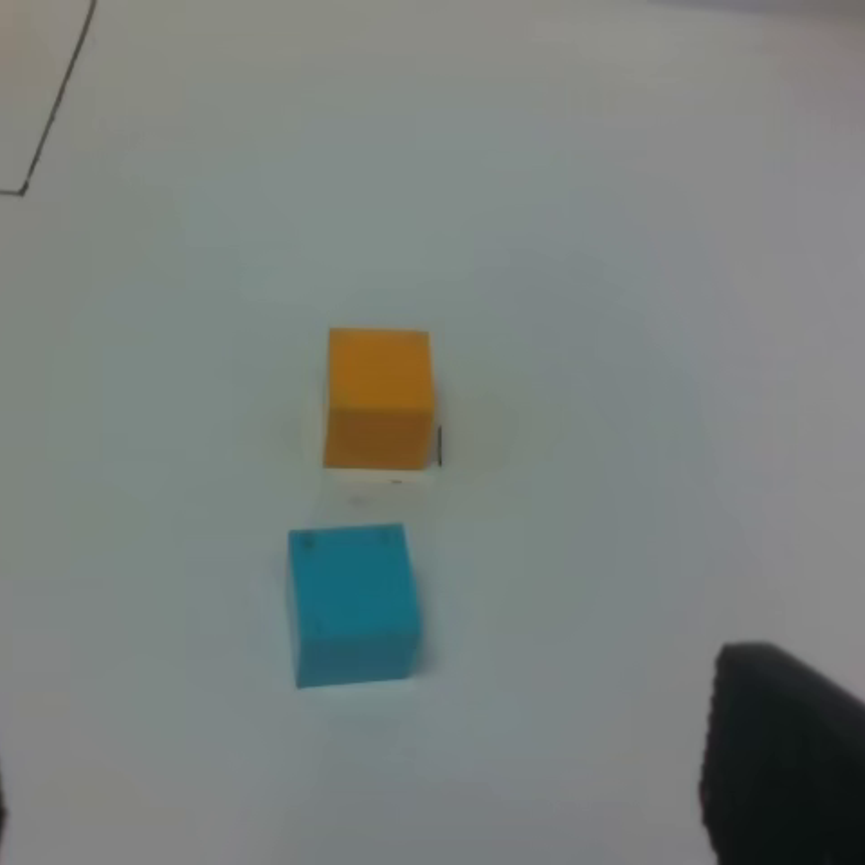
On screen, is the blue block at (350,575) positioned down or up compared with the orange block at (379,424)? down
Image-frame direction for moving the orange block at (379,424) into line with the gripper: left or right? left
For the blue block at (350,575) to come in line with the fixed gripper, does it have to move right? no
